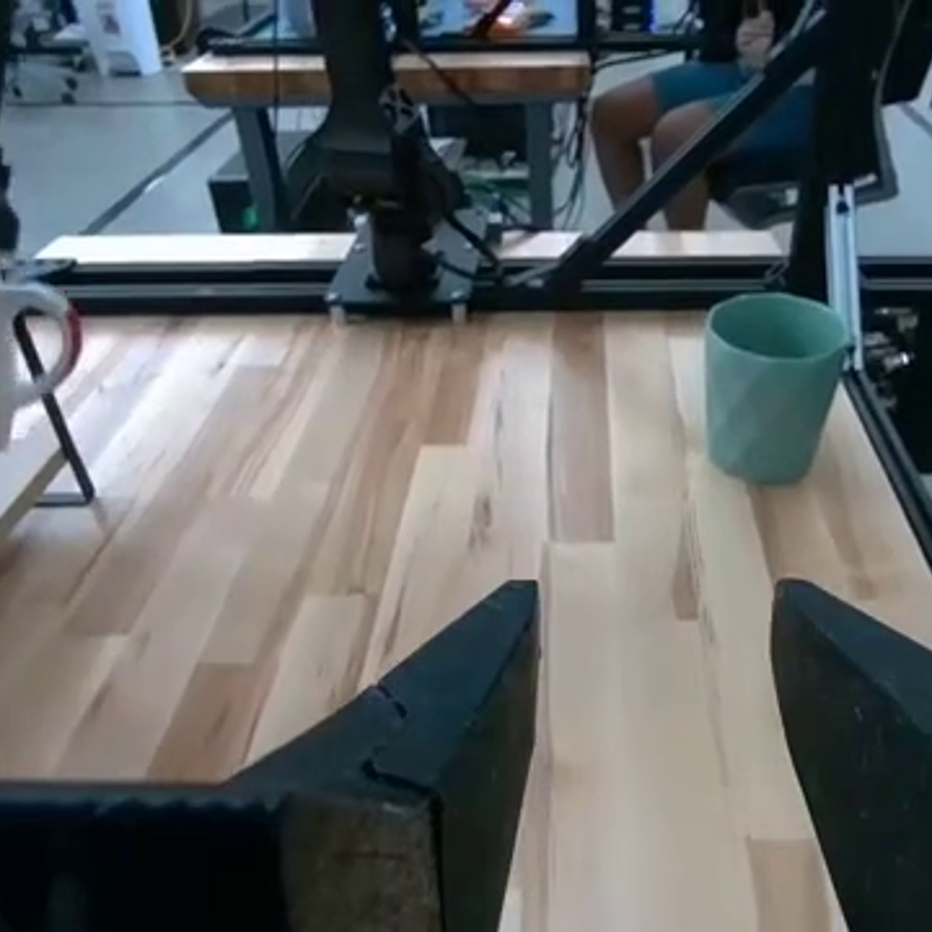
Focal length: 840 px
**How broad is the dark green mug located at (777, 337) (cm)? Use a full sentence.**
The dark green mug located at (777, 337) measures 8.0 centimeters across.

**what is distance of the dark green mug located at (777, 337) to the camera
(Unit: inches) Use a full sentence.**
The dark green mug located at (777, 337) is at a depth of 22.0 inches.

